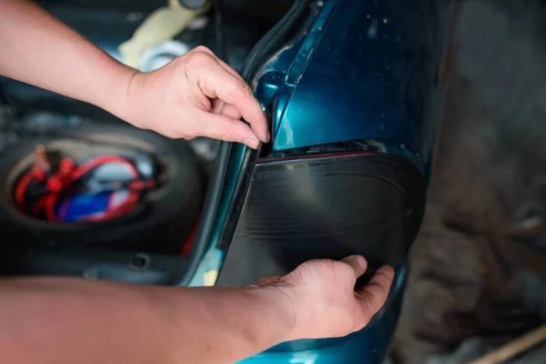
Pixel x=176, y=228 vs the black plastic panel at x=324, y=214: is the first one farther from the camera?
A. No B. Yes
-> B
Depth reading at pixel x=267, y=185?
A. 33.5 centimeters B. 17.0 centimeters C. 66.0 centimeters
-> C
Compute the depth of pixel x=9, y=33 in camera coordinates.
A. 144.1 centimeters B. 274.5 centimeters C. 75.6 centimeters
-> C
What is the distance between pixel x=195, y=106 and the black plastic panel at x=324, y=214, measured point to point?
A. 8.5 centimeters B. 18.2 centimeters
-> B
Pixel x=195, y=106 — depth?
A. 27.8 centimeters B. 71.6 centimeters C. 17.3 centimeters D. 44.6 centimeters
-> B
